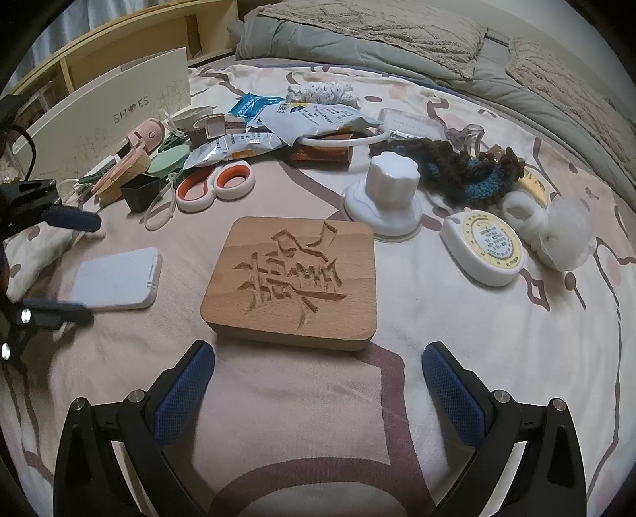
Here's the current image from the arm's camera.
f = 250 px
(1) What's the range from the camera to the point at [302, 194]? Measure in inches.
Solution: 5.6
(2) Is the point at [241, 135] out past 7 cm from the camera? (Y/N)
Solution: Y.
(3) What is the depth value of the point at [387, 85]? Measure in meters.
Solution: 0.251
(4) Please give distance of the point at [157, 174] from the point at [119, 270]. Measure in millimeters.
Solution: 98
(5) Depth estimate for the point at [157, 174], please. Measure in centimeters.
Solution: 16.5
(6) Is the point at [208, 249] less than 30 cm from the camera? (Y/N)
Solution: Y.
